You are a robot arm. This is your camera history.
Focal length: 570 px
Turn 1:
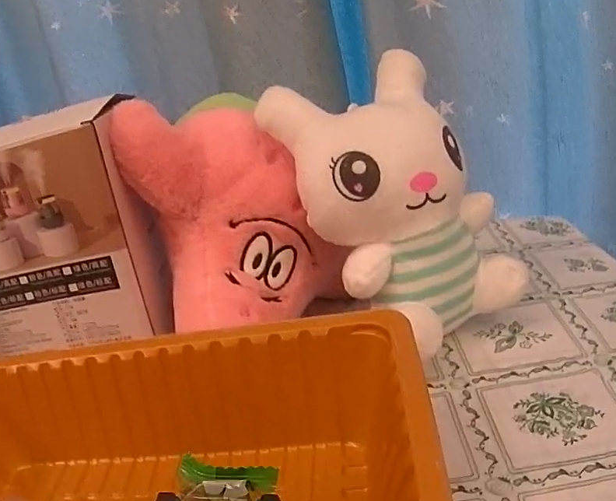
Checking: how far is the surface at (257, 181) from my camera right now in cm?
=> 38.2 centimeters.
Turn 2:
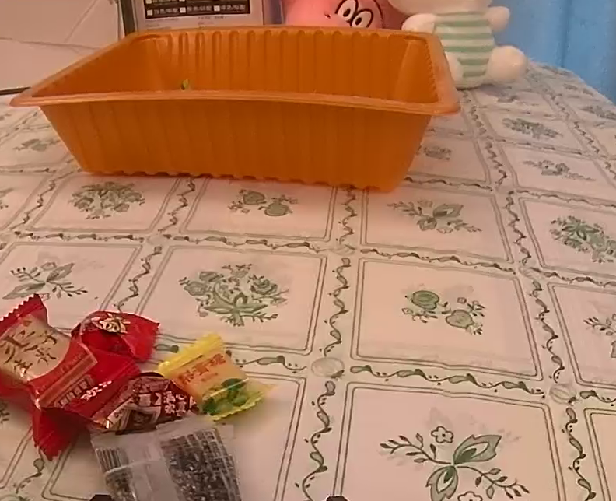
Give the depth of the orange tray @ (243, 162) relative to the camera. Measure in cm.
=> 35.9 centimeters.
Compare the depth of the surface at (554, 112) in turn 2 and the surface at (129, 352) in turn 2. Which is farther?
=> The surface at (554, 112) in turn 2.
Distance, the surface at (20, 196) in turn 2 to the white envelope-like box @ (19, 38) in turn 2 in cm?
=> 29.8 centimeters.
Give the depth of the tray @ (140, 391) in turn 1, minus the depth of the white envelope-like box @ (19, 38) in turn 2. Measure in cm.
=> -25.8 centimeters.
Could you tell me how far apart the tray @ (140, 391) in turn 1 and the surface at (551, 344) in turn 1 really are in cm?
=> 26.5 centimeters.
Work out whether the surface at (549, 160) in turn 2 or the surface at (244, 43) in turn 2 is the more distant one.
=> The surface at (244, 43) in turn 2.
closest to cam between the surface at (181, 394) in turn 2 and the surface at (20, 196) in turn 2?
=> The surface at (181, 394) in turn 2.
